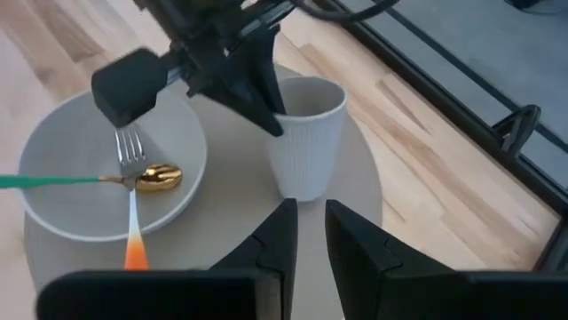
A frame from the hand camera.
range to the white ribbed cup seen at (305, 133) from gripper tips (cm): 13.2
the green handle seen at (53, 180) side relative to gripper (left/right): left
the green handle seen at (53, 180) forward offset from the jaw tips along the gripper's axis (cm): 12.8
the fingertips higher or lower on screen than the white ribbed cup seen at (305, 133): lower
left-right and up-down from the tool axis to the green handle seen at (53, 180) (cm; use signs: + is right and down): (-21.1, 4.6)
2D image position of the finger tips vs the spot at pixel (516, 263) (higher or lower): higher
